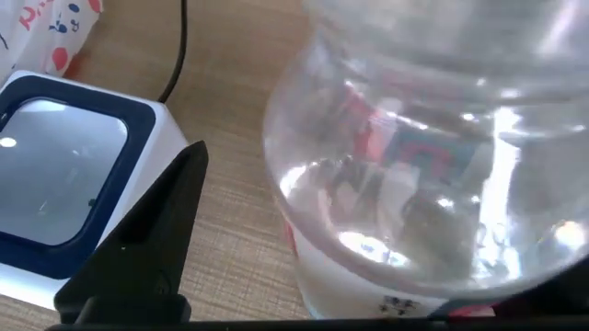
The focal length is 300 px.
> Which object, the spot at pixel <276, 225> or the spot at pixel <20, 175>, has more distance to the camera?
spot at pixel <276, 225>
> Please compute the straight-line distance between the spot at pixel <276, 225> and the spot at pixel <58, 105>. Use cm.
14
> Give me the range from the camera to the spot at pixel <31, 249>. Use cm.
13
